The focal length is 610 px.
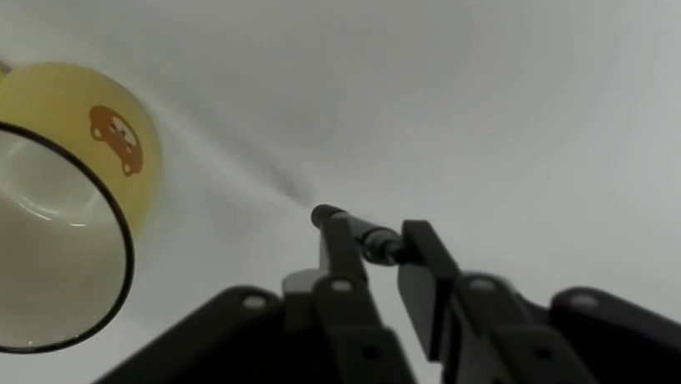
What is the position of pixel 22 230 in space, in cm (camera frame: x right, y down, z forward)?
(-14.7, 1.8, 26.9)

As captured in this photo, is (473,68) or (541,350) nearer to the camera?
(541,350)

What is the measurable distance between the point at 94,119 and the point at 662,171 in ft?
0.835

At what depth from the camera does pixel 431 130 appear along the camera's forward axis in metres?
0.286

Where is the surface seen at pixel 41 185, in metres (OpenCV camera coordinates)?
(-0.141, -0.003, 0.276)

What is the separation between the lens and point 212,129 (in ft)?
0.907

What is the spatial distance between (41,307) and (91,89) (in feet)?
0.299

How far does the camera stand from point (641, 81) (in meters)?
0.281

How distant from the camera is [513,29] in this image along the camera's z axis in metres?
0.266

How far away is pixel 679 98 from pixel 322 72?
15.6 cm

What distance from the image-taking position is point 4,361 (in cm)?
33.6

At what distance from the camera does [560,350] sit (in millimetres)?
104

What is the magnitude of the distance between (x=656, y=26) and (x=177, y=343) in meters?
0.247

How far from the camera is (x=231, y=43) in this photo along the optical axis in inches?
10.15

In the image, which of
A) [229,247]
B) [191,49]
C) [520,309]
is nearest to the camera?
[520,309]

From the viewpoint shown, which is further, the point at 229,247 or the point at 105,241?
the point at 229,247

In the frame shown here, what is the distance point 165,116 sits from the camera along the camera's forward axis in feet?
0.892
